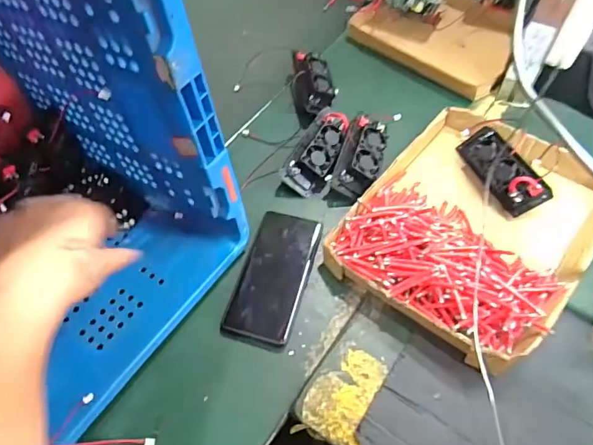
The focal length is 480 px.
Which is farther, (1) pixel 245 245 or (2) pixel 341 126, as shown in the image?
(2) pixel 341 126

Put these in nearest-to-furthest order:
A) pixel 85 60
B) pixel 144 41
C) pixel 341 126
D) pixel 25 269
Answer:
pixel 25 269, pixel 144 41, pixel 85 60, pixel 341 126

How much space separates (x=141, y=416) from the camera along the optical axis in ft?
1.56

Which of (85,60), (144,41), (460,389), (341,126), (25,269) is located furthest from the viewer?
(341,126)

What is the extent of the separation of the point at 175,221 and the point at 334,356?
0.26 meters

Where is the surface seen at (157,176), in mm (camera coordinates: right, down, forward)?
(-158, -52, 536)

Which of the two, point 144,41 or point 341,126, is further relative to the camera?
point 341,126

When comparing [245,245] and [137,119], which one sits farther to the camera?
[245,245]

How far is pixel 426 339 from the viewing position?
521 millimetres

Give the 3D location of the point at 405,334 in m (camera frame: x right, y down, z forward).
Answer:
(0.119, 0.122, 0.525)

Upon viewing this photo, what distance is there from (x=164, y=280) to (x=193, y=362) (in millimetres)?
100

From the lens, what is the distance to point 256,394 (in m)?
0.50

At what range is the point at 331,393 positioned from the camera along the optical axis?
0.49 meters

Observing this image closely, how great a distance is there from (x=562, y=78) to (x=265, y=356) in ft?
1.95

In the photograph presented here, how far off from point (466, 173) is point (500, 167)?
0.05 m

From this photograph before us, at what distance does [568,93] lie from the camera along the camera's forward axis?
2.359ft

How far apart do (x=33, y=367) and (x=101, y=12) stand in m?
0.27

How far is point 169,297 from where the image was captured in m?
0.53

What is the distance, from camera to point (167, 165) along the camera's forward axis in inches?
19.58

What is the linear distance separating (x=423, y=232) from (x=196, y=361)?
0.948 feet

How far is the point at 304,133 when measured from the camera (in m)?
0.68

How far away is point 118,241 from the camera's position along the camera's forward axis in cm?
58.5

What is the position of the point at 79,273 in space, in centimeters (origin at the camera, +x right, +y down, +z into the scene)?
(-15.6, 3.6, 33.8)
